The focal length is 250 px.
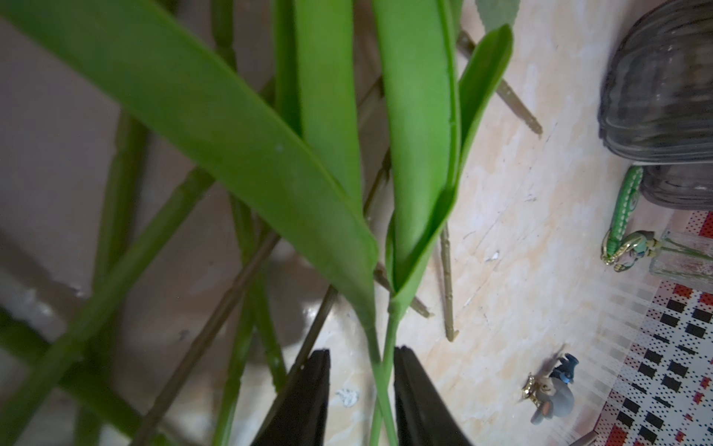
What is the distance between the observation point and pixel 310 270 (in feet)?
0.32

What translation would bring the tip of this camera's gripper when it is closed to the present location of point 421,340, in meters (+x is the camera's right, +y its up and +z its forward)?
(0.035, -0.015, 0.051)

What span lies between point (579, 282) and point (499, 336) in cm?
13.8

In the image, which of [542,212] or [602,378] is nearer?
[542,212]

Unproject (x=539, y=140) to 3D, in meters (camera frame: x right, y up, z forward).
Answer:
(0.112, 0.047, 0.157)

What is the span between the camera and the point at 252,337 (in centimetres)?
9.1

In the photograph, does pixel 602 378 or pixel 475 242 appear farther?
pixel 602 378

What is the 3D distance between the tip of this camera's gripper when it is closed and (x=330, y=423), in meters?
0.06

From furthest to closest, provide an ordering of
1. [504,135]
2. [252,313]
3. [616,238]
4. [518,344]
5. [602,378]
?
[602,378]
[616,238]
[518,344]
[504,135]
[252,313]

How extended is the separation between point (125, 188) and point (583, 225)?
310 mm

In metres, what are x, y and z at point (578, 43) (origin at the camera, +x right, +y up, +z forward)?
(0.134, 0.102, 0.153)

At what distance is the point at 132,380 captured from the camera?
0.08 metres

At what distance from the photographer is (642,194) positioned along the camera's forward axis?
0.933ft

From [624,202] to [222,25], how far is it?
35.7 centimetres

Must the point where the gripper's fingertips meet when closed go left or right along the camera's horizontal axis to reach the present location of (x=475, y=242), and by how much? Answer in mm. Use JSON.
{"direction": "right", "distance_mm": 69}

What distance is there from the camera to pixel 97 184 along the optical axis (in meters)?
0.06

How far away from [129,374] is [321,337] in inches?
2.48

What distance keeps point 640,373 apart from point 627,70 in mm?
685

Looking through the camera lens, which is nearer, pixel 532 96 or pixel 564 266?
pixel 532 96

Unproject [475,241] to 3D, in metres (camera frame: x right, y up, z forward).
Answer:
(0.069, -0.012, 0.149)

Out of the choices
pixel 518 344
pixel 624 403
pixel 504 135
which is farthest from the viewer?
pixel 624 403

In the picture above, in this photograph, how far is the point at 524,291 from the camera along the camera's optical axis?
0.653 feet

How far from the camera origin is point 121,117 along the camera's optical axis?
0.198 ft

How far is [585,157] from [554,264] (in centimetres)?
8.5

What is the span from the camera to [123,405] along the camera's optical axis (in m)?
0.07

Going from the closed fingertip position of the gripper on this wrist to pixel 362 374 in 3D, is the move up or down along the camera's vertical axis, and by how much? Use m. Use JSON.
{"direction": "down", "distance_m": 0.023}

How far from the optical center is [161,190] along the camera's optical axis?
0.07 meters
